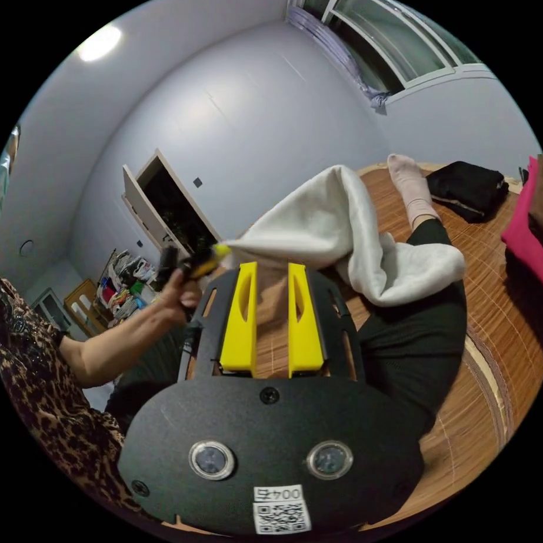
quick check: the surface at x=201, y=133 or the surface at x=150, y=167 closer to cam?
The surface at x=201, y=133 is nearer the lens.
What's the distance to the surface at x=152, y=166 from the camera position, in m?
I'd say 1.88 metres.
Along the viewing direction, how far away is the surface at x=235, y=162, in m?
About 1.83 metres from the camera.
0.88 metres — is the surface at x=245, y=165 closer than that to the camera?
No.
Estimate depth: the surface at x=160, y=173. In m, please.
It's about 2.03 metres away.
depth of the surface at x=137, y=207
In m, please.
Its depth is about 1.98 metres.
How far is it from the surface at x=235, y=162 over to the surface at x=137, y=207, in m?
approx 1.69 metres
